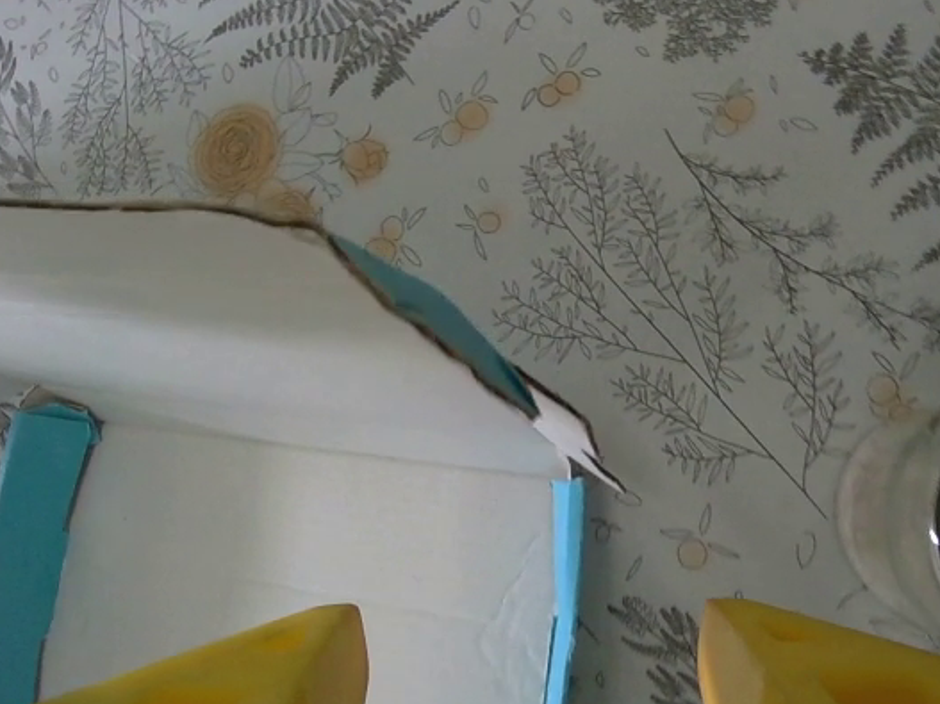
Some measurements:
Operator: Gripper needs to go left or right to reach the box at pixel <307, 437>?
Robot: Left
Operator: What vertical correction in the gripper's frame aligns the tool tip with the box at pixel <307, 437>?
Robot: 53 millimetres down
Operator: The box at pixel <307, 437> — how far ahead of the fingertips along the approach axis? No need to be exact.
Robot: Roughly 143 millimetres
